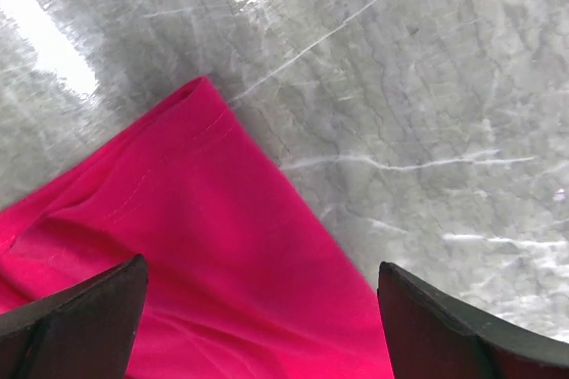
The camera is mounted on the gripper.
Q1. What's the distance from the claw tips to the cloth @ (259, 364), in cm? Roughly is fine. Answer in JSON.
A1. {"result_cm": 9}

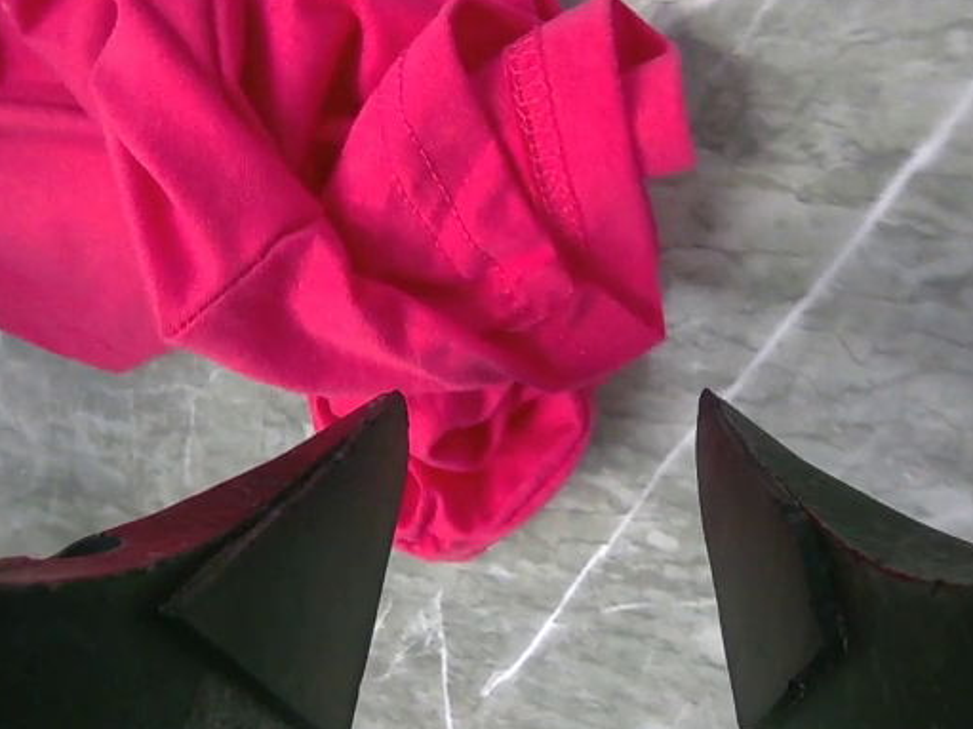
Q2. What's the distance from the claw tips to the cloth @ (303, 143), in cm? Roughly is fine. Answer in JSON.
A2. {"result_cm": 7}

